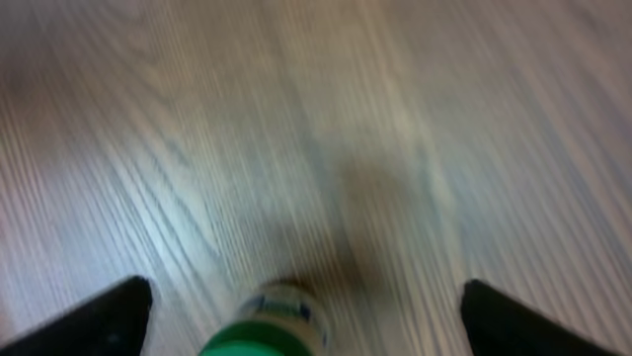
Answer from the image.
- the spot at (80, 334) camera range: 6.4 cm.
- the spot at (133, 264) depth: 23.8 cm.
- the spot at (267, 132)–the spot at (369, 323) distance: 14.8 cm.
